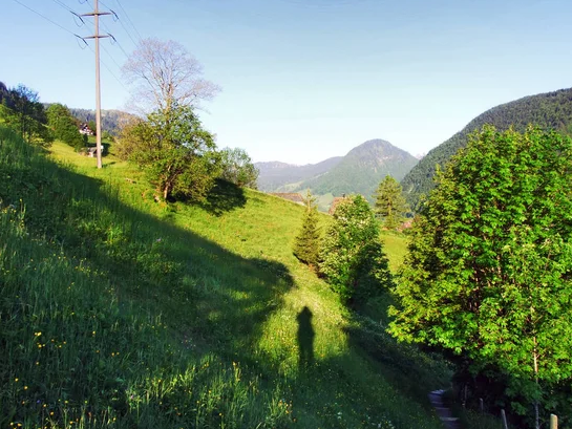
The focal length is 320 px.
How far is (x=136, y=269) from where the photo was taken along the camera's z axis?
9.30 m

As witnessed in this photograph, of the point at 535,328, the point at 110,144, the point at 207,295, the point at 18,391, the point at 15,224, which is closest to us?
the point at 18,391

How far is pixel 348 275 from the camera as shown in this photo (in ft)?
98.4

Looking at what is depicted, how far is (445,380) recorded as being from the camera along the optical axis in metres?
25.0

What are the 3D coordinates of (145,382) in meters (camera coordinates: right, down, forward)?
(-2.04, 2.43, 4.73)

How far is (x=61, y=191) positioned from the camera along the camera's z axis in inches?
385

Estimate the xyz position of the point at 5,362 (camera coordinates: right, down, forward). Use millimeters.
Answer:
(-3223, 1701, 3763)

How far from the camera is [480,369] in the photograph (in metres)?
14.9

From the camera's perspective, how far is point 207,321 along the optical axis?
348 inches

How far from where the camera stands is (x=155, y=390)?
4569mm

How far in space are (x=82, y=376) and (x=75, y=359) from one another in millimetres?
253

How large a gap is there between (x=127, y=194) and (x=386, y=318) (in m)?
30.4

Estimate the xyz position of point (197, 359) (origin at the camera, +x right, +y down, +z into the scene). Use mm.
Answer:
(-1733, 2845, 6399)

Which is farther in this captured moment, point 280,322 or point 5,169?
point 280,322

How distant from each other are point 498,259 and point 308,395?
10933 millimetres

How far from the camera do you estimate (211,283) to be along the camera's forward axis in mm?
11429

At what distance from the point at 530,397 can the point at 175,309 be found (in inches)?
525

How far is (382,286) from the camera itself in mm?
29885

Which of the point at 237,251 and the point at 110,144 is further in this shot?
the point at 110,144

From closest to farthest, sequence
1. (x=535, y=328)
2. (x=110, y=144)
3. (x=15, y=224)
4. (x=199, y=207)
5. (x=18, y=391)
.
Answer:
1. (x=18, y=391)
2. (x=15, y=224)
3. (x=535, y=328)
4. (x=199, y=207)
5. (x=110, y=144)

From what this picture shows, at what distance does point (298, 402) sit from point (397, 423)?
18.6 feet

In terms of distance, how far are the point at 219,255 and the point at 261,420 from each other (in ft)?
39.4

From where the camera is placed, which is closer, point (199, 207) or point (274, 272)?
point (274, 272)
